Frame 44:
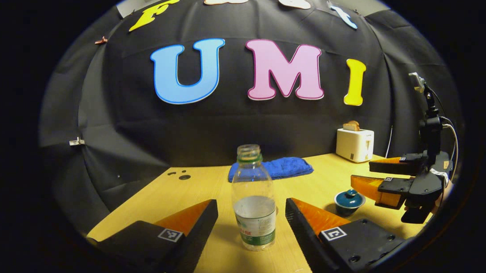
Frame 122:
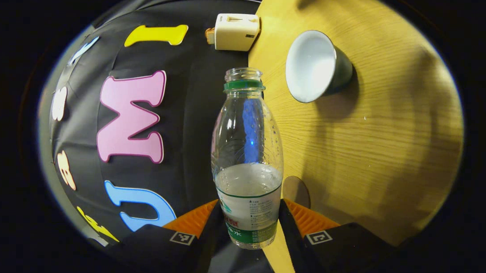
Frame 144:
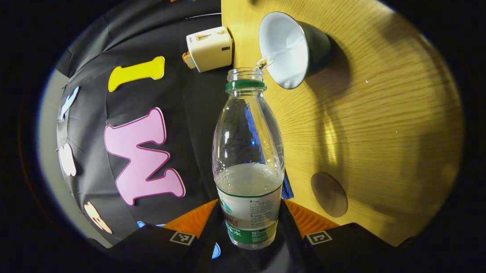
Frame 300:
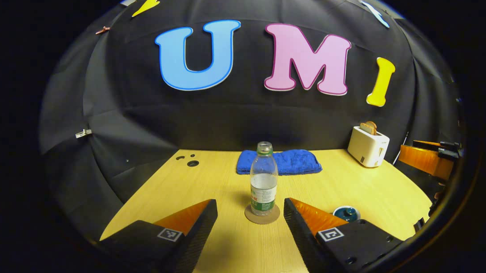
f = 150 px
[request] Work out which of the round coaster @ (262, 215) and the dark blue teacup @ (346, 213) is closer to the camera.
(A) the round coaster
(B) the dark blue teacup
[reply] B
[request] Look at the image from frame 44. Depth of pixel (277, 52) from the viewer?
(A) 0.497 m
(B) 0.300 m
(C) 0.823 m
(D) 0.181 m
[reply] A
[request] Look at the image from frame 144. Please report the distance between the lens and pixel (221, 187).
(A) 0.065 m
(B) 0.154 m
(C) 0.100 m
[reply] C
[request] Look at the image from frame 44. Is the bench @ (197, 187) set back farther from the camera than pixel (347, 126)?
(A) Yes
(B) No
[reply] B
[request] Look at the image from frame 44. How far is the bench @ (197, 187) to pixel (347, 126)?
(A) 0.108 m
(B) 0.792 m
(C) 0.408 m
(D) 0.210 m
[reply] B
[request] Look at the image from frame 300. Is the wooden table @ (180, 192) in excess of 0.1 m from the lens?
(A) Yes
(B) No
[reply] A
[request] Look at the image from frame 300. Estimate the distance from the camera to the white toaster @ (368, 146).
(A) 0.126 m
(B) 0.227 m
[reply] B
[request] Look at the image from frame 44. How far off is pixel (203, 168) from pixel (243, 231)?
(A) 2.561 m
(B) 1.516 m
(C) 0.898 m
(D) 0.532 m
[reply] D
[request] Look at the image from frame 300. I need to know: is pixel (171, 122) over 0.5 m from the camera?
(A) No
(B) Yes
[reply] A
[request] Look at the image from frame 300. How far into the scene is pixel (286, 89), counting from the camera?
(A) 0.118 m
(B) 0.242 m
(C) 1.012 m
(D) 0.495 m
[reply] B
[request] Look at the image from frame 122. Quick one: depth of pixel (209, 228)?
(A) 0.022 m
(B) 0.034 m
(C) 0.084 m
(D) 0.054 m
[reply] C
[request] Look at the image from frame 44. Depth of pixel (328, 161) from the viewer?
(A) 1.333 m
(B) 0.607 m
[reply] B
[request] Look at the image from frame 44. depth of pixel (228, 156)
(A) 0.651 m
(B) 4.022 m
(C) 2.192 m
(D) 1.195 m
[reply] A
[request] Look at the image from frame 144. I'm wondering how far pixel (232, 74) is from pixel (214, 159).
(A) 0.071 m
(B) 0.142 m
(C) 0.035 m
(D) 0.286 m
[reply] A
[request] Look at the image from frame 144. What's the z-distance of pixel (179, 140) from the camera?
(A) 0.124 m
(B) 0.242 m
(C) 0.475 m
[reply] C
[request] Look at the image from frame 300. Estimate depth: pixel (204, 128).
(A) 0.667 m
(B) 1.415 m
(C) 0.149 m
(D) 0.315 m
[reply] D
